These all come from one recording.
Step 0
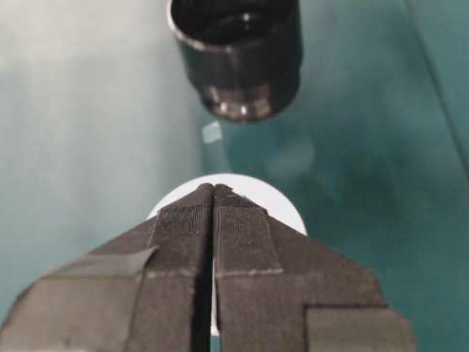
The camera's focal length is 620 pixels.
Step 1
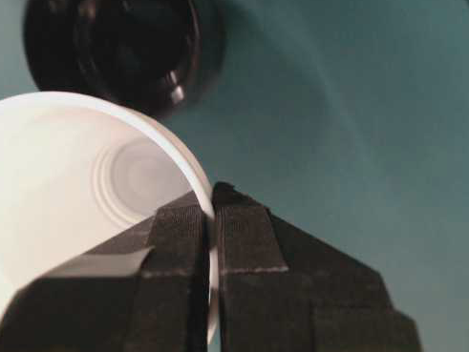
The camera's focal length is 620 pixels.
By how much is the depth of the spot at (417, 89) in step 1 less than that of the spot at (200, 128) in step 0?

11.6 cm

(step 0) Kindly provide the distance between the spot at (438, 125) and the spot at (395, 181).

5.1 cm

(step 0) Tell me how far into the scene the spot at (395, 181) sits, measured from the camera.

38.0 cm

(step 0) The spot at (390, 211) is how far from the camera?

37.0 cm

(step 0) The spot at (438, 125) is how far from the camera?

39.7 cm

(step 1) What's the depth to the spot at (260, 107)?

30.8 cm

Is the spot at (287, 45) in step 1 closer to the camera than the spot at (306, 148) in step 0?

Yes

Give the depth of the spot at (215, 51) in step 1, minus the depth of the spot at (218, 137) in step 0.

-12.2 cm

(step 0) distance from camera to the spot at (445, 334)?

33.2 cm

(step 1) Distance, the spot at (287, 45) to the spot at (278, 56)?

0.6 cm

